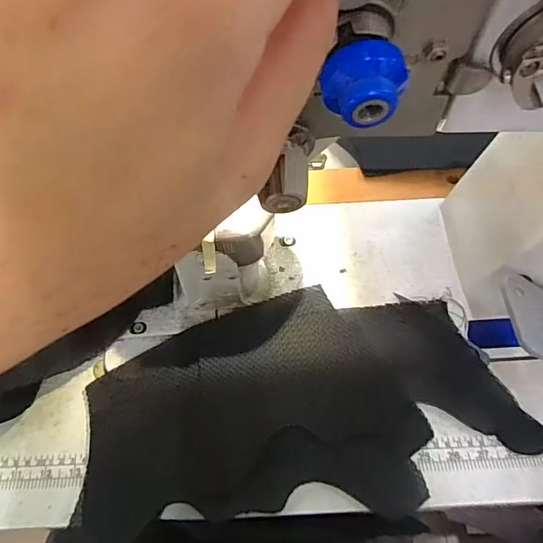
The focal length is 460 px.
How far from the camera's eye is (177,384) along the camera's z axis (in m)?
0.43

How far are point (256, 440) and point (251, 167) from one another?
369mm

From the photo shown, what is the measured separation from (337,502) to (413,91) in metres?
0.35

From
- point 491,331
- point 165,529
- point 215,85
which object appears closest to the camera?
point 215,85

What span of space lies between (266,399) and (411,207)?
0.26 m

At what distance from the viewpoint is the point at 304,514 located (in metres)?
0.39

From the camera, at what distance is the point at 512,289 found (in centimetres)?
39.7

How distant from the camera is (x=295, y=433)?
419 millimetres

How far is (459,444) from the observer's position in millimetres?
433

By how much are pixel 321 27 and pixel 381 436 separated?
16.08 inches

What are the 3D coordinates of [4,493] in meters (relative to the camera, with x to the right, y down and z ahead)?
(-0.229, 0.188, 0.390)

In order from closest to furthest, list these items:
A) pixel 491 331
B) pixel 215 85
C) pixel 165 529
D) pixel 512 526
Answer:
1. pixel 215 85
2. pixel 165 529
3. pixel 491 331
4. pixel 512 526

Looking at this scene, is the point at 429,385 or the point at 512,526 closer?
the point at 429,385

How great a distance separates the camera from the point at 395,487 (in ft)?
1.35

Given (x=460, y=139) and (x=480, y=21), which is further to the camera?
(x=460, y=139)

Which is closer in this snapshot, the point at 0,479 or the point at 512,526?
the point at 0,479

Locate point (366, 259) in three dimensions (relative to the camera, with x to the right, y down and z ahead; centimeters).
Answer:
(9.8, -1.4, 49.7)

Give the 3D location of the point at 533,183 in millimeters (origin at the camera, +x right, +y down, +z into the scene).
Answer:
(199, -69, 370)

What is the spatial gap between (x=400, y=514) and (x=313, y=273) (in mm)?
220

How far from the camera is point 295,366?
0.44 meters

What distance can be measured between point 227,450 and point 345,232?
0.807ft

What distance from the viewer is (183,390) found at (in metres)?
0.42

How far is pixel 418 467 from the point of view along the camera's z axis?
419 millimetres
